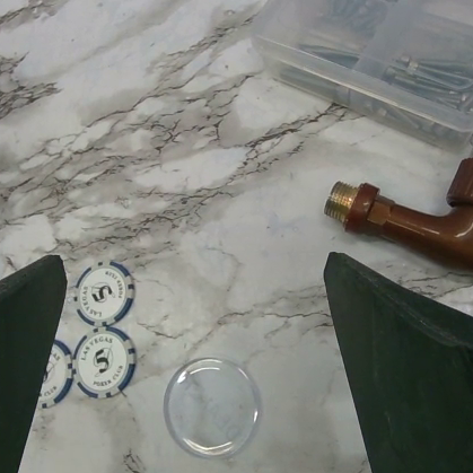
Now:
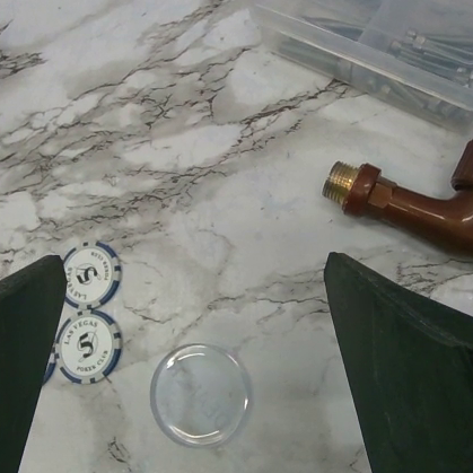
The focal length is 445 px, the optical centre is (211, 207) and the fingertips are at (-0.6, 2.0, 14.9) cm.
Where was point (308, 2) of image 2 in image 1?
[306, 33]
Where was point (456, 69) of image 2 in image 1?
[448, 92]
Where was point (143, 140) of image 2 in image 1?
[154, 164]
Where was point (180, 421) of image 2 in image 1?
[193, 433]
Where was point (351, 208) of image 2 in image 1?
[352, 225]
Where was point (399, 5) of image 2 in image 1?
[391, 33]
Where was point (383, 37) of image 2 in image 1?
[377, 64]
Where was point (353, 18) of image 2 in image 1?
[349, 47]
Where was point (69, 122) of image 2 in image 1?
[83, 148]
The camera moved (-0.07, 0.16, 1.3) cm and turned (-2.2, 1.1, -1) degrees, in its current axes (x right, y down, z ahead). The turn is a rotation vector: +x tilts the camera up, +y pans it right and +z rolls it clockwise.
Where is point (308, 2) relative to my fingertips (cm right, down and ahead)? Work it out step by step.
In image 1: (306, 33)
Lens distortion: small, but the point shifts too little to triangulate reliably
Estimated depth: about 24.5 cm
Right of the camera = (x - centre x) * depth / focal length = (308 - 211) * 24.5 / 445 = 5.3 cm
Down from the camera = (y - centre y) * depth / focal length = (2 - 207) * 24.5 / 445 = -11.3 cm
From the fingertips = (right, down, depth) - fingertips = (5.3, -11.3, 24.5) - (-0.6, 2.0, 14.9) = (5.9, -13.3, 9.6) cm
Between the fingers? no
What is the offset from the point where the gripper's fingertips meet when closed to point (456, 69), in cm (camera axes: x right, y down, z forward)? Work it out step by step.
In image 1: (448, 92)
Lens distortion: small, but the point shifts too little to triangulate reliably
Estimated depth: about 20.3 cm
Right of the camera: about 11.3 cm
Down from the camera: about -6.4 cm
From the fingertips = (right, down, depth) - fingertips = (11.3, -6.4, 20.3) - (-0.6, 2.0, 14.9) = (11.9, -8.4, 5.4) cm
Between the fingers? no
